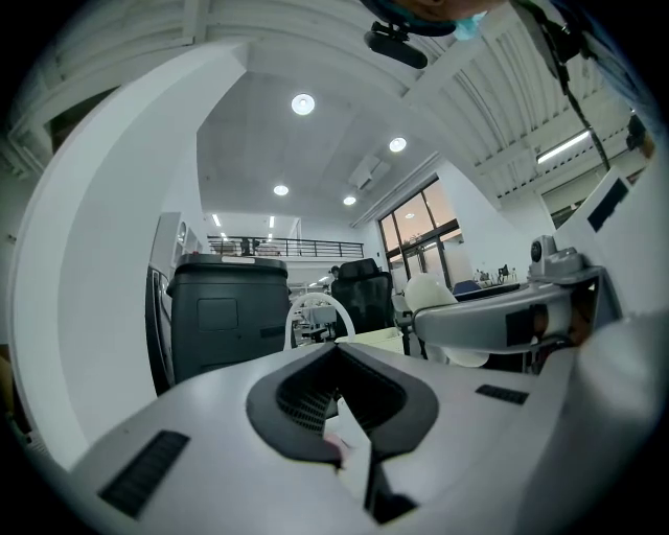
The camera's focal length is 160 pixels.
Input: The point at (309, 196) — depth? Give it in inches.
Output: 229.2in.
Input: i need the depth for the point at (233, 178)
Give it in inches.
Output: 172.4in.
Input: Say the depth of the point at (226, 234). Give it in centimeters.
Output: 530.1cm.
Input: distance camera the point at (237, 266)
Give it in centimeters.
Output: 58.2cm.
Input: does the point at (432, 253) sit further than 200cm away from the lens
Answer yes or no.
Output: Yes.
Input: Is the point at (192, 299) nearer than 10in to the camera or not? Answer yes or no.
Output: No.
